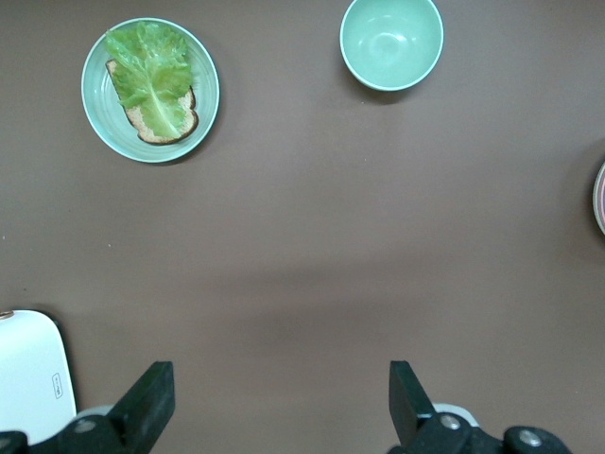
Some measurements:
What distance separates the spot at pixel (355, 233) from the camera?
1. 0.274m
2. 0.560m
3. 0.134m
2
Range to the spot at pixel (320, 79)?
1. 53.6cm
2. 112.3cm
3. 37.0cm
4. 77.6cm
1
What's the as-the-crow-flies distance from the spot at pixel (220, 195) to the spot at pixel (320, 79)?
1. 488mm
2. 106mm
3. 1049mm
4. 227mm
4
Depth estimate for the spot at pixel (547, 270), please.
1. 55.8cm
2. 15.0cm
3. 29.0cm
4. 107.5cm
1
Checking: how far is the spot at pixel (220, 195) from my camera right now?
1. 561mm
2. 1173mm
1
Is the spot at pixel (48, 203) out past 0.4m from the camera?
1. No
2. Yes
2
